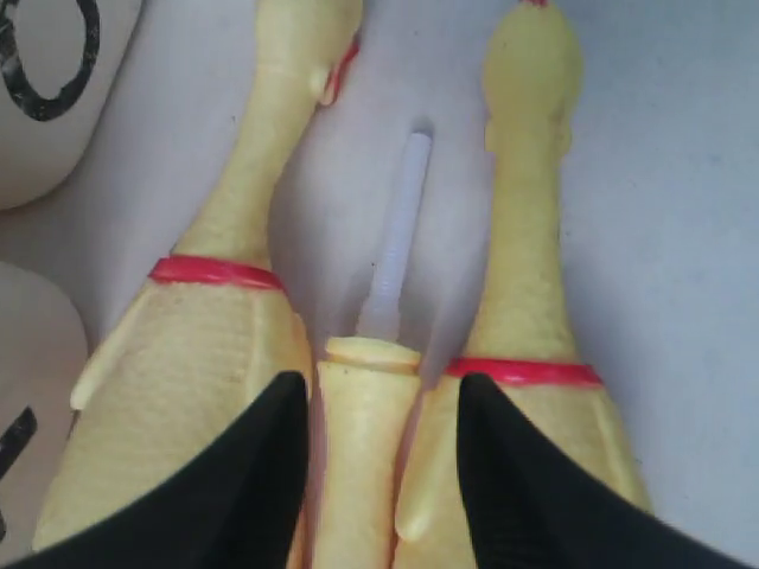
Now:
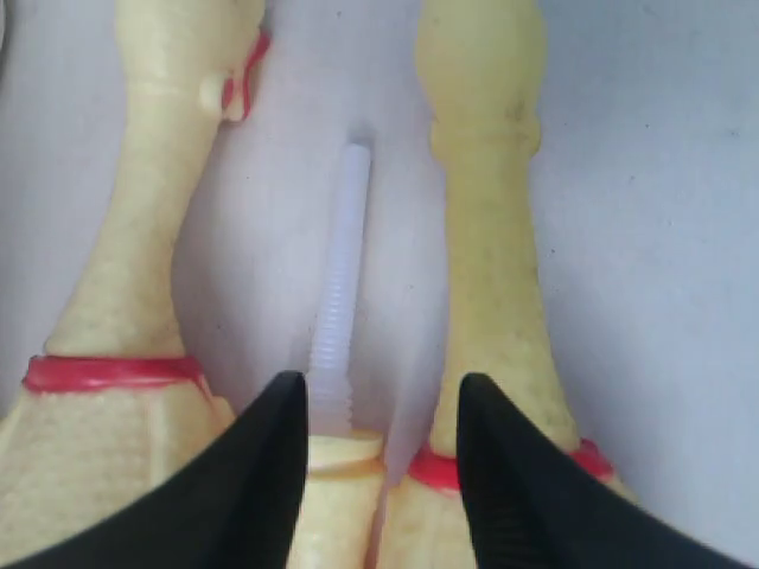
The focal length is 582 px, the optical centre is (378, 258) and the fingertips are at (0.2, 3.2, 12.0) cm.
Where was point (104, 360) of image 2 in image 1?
[223, 263]
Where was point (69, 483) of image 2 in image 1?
[192, 345]
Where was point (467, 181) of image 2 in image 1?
[514, 163]
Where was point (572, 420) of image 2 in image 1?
[575, 342]
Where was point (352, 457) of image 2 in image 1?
[399, 360]
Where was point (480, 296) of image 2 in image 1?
[515, 246]
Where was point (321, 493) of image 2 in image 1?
[373, 381]
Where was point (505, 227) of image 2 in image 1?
[540, 199]
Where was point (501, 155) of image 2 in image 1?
[542, 147]
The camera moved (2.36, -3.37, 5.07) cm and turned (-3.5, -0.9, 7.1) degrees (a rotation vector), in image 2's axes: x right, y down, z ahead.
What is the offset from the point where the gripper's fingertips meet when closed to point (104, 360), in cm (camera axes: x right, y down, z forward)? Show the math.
Same point in image 1: (223, 263)
Lens distortion: small
Corrected for the turn = (223, 263) rotated by (3.5, 0.9, -7.1) degrees = (232, 246)
Disparity in x = 232 - 104 = 128 px
Pixels from centre = 232 - 378 = -146 px
Depth = (focal length × move right - pixels from centre × move ahead) / disparity = (582 × 2.36 - (-146) × 5.07) / 128 = (1373.52 - (-740.22)) / 128 = 2113.74 / 128 = 16.5 cm
Right of the camera = (x - centre x) × depth / focal length = (104 - 378) × 16.5 / 582 = -7.8 cm
Down from the camera = (y - centre y) × depth / focal length = (360 - 258) × 16.5 / 582 = 2.9 cm
Offset = (right, down, depth) - fingertips = (-7.8, 2.9, 16.5) - (0.2, 3.2, 12.0) = (-8.0, -0.3, 4.5) cm
Between the fingers? no
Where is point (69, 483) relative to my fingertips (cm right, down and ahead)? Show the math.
Same point in image 1: (192, 345)
Lens distortion: small
Corrected for the turn = (192, 345) rotated by (3.5, 0.9, -7.1) degrees = (213, 330)
Disparity in y = 330 - 483 = -153 px
Pixels from centre = 330 - 258 = 72 px
Depth = (focal length × move down - pixels from centre × move ahead) / disparity = (582 × (-3.37) - 72 × 5.07) / (-153) = (-1961.34 - 365.04) / (-153) = -2326.38 / (-153) = 15.2 cm
Right of the camera = (x - centre x) × depth / focal length = (69 - 378) × 15.2 / 582 = -8.1 cm
Down from the camera = (y - centre y) × depth / focal length = (483 - 258) × 15.2 / 582 = 5.9 cm
Offset = (right, down, depth) - fingertips = (-8.1, 5.9, 15.2) - (0.2, 3.2, 12.0) = (-8.3, 2.7, 3.2) cm
Between the fingers? no
